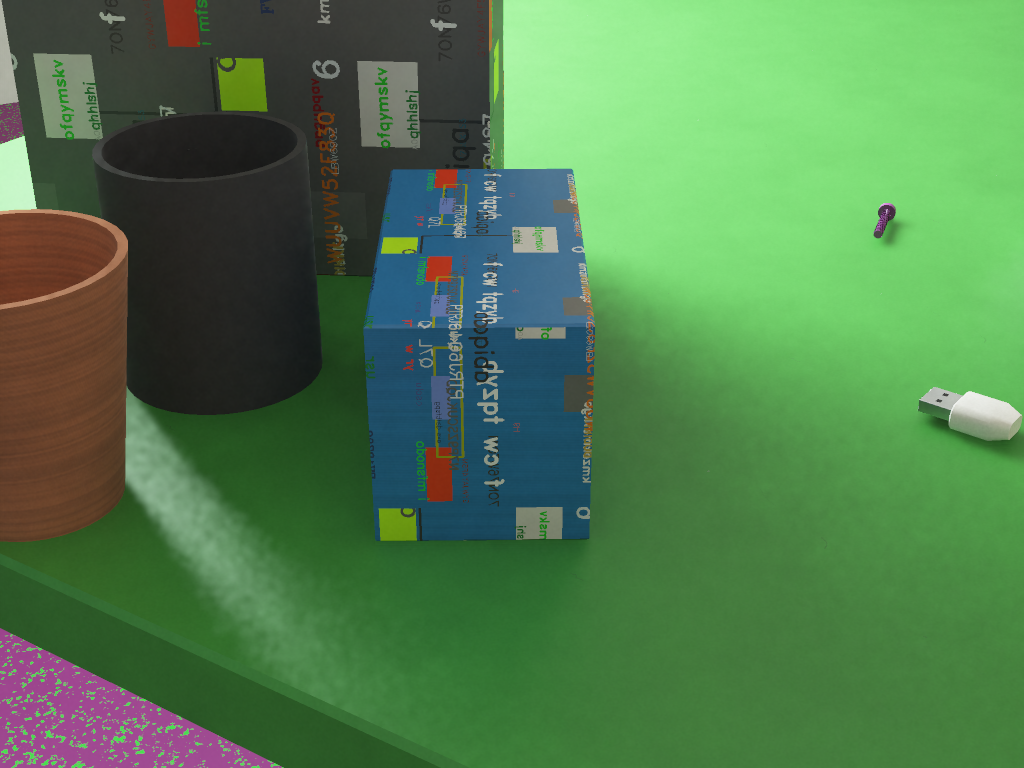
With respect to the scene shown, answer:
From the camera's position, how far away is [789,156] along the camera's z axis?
724mm

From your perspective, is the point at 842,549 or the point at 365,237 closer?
the point at 842,549

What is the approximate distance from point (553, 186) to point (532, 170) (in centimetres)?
1.7

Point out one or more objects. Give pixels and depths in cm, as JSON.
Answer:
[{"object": "box", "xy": [480, 358], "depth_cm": 40.2}, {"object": "bolt", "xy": [884, 216], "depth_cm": 63.9}]

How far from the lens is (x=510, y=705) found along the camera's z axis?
368mm

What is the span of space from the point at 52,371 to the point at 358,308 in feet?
0.60

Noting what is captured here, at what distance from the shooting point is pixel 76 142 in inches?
22.86

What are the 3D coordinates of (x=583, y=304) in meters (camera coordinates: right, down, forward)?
(0.020, -0.022, 0.409)

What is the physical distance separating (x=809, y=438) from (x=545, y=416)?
115mm

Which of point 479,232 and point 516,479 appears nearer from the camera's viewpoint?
point 516,479

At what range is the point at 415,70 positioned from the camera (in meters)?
0.55

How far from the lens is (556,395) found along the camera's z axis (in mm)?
408

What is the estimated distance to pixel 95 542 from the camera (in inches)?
16.99

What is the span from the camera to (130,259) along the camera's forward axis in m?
0.48

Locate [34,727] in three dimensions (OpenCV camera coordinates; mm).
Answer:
(-409, 294, 1251)

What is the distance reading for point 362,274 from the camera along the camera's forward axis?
59.7 centimetres

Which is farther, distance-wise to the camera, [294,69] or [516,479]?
[294,69]

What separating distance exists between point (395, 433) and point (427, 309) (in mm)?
37
